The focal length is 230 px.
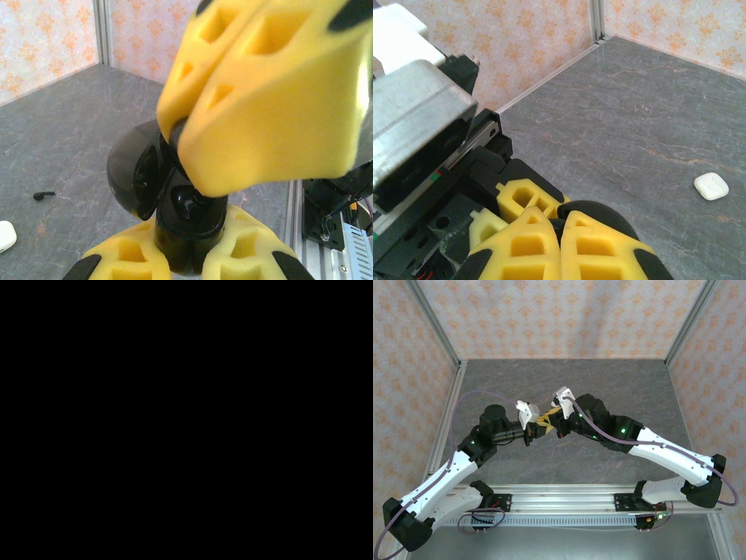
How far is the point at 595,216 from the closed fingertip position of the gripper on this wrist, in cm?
1.8

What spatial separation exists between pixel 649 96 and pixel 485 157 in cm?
53.2

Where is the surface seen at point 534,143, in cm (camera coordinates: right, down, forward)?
(-6.6, 1.2, 55.6)

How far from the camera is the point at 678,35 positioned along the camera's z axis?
621 millimetres

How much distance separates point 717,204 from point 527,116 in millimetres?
460

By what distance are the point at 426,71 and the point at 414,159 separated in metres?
0.028

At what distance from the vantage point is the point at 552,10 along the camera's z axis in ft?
2.246

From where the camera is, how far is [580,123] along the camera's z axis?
565 millimetres

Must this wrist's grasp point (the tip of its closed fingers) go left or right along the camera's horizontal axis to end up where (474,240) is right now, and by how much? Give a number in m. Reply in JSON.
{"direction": "left", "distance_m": 0.041}

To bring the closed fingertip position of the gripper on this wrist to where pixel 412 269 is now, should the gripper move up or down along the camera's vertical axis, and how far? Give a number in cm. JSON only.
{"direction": "down", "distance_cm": 2.3}

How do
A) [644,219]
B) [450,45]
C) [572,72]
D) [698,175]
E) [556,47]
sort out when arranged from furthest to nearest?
1. [556,47]
2. [572,72]
3. [450,45]
4. [698,175]
5. [644,219]

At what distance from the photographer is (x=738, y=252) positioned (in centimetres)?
34.1

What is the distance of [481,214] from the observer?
11.1cm

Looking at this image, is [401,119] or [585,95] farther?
[585,95]

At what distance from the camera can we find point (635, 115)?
54.6 cm

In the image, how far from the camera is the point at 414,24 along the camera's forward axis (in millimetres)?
89

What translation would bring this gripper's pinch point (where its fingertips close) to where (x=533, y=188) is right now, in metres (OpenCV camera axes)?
(-0.016, -0.007, 0.034)

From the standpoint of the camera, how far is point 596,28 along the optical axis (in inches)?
32.05

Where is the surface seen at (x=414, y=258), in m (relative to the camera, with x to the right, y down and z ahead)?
(-0.066, 0.054, 0.101)

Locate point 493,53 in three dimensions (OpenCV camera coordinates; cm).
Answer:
(-19.3, -23.8, 63.8)

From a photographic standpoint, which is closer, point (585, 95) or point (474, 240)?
point (474, 240)

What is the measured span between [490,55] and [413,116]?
634mm

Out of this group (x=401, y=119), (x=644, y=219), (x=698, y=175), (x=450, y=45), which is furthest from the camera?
(x=450, y=45)

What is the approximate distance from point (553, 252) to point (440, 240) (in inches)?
2.86

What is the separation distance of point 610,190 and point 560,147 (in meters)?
0.155

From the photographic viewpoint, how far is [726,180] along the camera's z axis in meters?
0.410

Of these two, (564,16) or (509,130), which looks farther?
(564,16)
